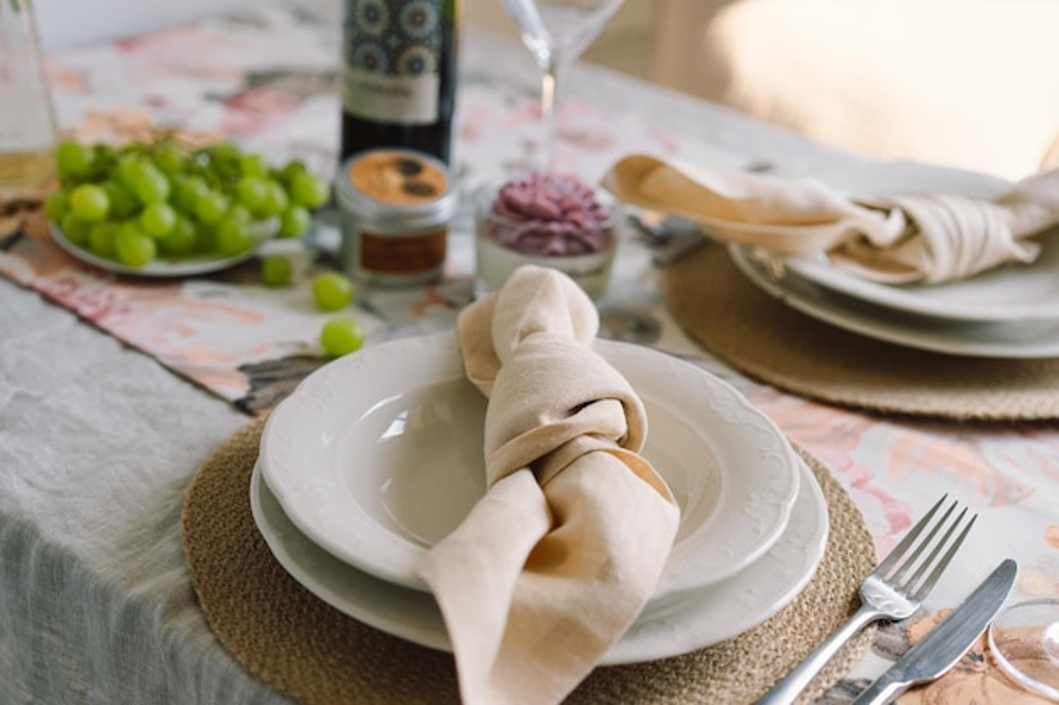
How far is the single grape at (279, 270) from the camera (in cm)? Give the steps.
Edges: (261, 270), (293, 270)
Real size ≈ 2.4 cm
Apparent size = 293 − 261 = 32 px
Focal length ≈ 1180 px
Depth = focal length × real size / apparent size = 1180 × 2.4 / 32 = 88.5 cm
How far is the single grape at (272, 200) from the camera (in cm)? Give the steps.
Edges: (271, 178), (270, 216)
Real size ≈ 3.0 cm
Apparent size = √((271 − 270)² + (216 − 178)²) = 38 px
Depth = focal length × real size / apparent size = 1180 × 3.0 / 38 = 93.2 cm
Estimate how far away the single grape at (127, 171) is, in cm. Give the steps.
Edges: (135, 152), (126, 188)
Real size ≈ 2.8 cm
Apparent size = √((135 − 126)² + (188 − 152)²) = 37 px
Depth = focal length × real size / apparent size = 1180 × 2.8 / 37 = 89.3 cm
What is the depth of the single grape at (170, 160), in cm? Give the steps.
Edges: (169, 141), (169, 175)
Real size ≈ 2.6 cm
Apparent size = 175 − 141 = 34 px
Depth = focal length × real size / apparent size = 1180 × 2.6 / 34 = 90.2 cm
